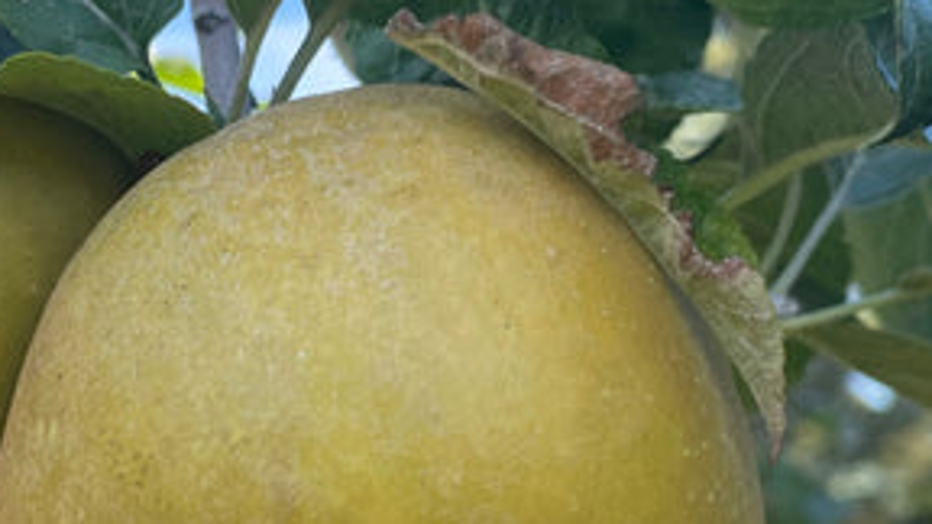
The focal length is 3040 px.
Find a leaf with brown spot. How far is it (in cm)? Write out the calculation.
Position in the image: (616, 176)
Edges: (406, 14), (784, 425)
Span in pixels = sqrt((784 - 406)^2 + (425 - 14)^2) = 558 px
Physical span ≈ 5.8 cm
Depth = focal length * physical span / span in pixels = 3040 * 5.8 / 558 = 31.6 cm
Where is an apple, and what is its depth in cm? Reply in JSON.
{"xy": [380, 515], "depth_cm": 29.9}
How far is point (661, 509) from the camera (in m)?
0.311
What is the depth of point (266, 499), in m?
0.298
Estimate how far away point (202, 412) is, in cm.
30.2
